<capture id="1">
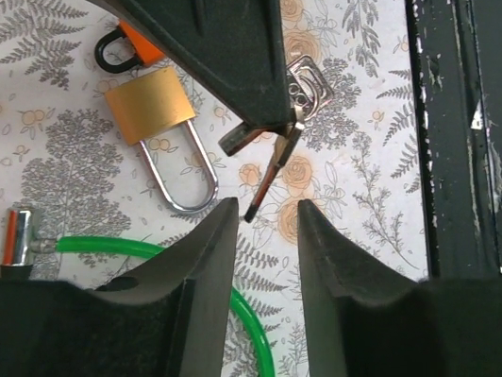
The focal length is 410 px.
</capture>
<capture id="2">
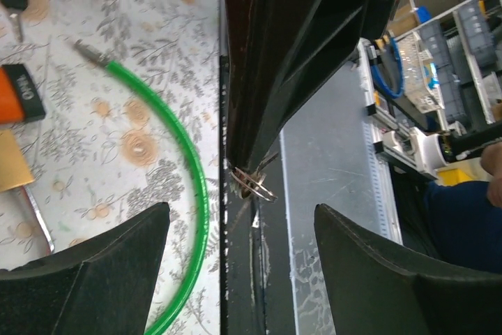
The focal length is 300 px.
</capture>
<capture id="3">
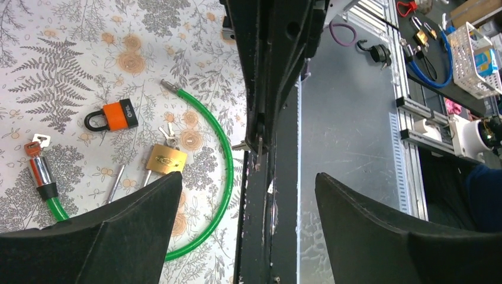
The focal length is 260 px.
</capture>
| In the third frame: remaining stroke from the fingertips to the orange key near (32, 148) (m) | 0.136 |
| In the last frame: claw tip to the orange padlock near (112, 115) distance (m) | 0.330 |
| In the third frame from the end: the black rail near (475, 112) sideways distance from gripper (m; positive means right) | 0.193 |
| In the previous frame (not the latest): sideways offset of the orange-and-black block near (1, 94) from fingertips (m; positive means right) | -0.187 |
